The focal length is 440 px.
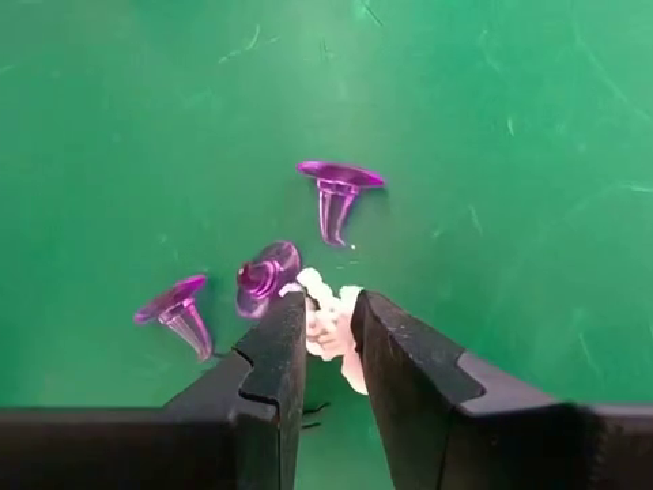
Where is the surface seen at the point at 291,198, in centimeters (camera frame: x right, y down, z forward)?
(-0.9, -1.2, 11.6)

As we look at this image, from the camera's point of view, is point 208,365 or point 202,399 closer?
point 202,399

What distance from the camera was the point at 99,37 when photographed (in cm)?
13.8

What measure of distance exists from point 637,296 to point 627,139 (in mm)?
35

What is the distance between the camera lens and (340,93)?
118 mm

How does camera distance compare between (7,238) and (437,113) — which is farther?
(7,238)

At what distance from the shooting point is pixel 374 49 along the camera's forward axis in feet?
0.387

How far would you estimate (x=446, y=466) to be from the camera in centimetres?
6.2

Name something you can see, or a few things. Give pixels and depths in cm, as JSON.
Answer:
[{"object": "white trinket", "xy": [331, 324], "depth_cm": 11.0}]

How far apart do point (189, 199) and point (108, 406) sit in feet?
0.201

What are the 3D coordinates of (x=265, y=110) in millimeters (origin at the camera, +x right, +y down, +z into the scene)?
(-17, -37, 122)

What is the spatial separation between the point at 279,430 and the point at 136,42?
5.00 inches

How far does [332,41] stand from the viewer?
0.121 meters

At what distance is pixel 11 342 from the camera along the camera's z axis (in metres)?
0.128

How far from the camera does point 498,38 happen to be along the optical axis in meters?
0.112

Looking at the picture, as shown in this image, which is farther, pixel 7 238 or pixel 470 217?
pixel 7 238

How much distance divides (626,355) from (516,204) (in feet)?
0.128

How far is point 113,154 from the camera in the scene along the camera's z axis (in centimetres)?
13.0
